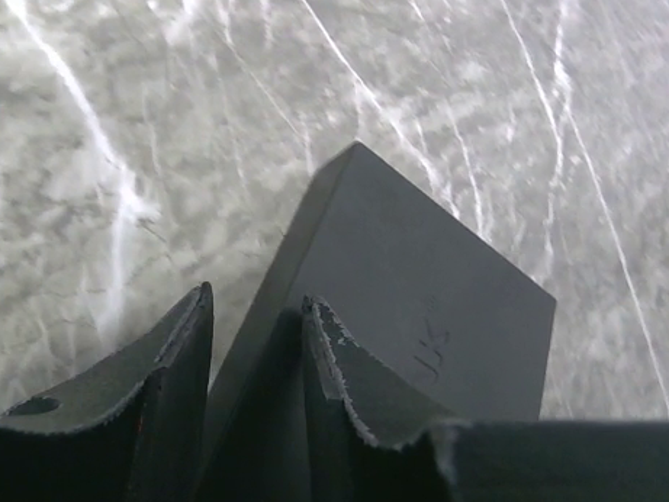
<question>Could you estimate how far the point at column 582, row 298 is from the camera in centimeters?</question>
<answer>~27.3 cm.</answer>
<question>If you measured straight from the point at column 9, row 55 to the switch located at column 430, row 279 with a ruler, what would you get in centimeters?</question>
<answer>~14.2 cm.</answer>
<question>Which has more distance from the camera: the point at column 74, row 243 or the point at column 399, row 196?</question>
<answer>The point at column 399, row 196.</answer>
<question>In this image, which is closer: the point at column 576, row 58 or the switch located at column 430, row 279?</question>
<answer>The switch located at column 430, row 279.</answer>
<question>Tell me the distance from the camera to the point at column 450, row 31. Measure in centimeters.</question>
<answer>~28.1 cm.</answer>
